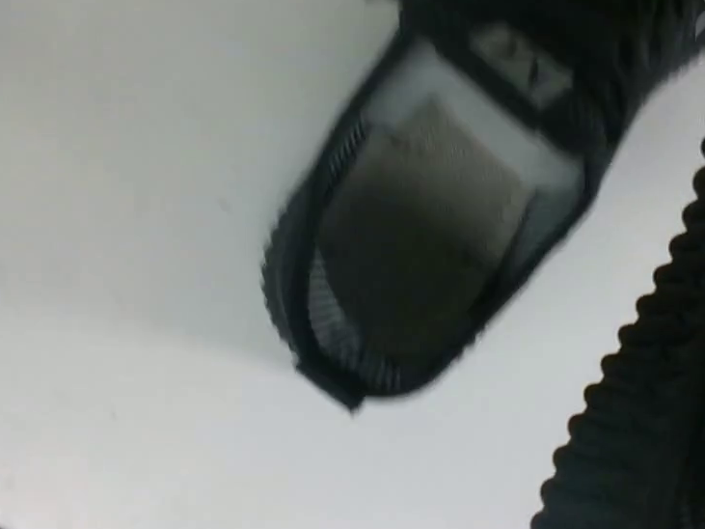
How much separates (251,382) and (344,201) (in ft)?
0.286

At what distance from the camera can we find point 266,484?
0.338 meters

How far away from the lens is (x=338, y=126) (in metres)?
0.279

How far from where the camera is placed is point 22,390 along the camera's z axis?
0.340 metres

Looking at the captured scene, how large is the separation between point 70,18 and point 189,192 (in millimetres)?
76

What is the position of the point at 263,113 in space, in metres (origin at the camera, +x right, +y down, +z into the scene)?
(-0.033, -0.057, 0.334)

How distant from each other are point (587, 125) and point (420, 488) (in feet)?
0.566

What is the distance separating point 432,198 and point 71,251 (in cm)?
13.9

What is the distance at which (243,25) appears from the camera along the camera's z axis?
13.12 inches

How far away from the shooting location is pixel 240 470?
338 mm

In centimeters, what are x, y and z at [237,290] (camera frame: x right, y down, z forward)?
(-4.3, 1.0, 33.6)

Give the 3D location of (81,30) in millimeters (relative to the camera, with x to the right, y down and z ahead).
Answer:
(-99, -86, 336)

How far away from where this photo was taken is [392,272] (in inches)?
11.45

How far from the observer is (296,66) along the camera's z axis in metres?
0.333

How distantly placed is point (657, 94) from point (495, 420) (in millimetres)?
142

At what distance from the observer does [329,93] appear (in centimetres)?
33.3

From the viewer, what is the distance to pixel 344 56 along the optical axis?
33.2 centimetres

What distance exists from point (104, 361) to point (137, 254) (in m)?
0.042
